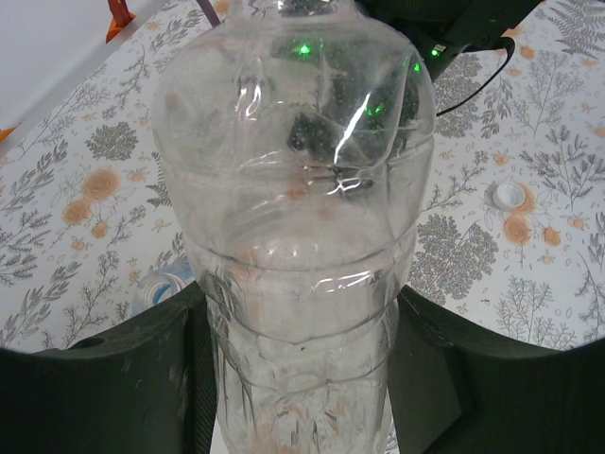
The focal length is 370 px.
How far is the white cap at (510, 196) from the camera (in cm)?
43.7
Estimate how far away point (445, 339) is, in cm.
7.6
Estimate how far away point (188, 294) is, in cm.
11.2
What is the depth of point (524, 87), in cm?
48.8
